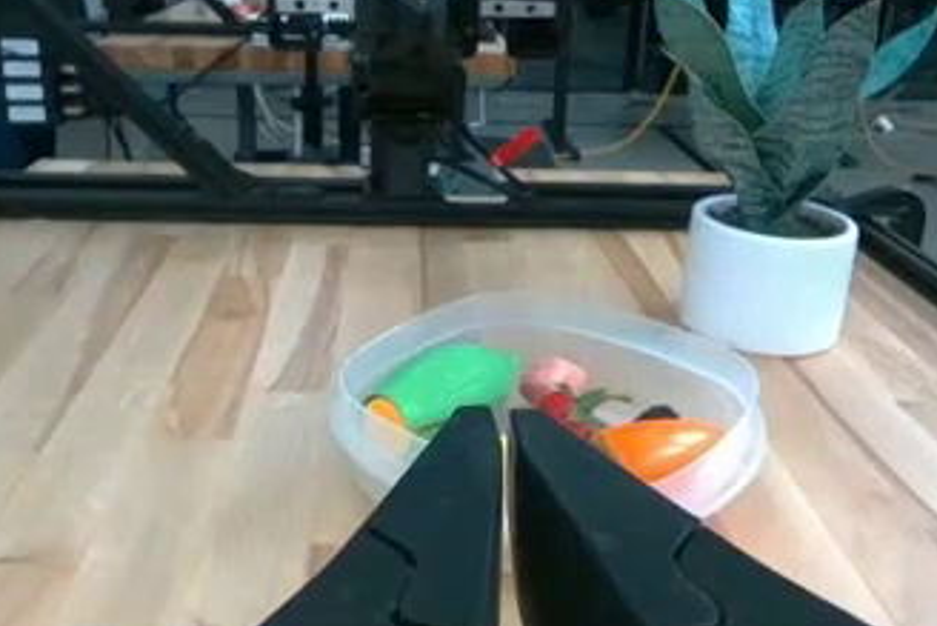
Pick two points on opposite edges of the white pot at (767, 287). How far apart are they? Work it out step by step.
Real span ≈ 9.3 cm
Edge pixels: (688, 265), (849, 287)
Apparent span = √((849 − 688)² + (287 − 265)²) = 162 px
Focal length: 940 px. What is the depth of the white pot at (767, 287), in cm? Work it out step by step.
Distance from the camera = focal length × real span ÷ apparent span = 940 × 9.3 ÷ 162 = 54.0 cm
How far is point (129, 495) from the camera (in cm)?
40.3
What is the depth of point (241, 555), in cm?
36.9
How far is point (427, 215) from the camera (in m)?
0.752
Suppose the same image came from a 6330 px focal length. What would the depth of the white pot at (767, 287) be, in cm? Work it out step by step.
Distance from the camera = focal length × real span ÷ apparent span = 6330 × 9.3 ÷ 162 = 363.4 cm
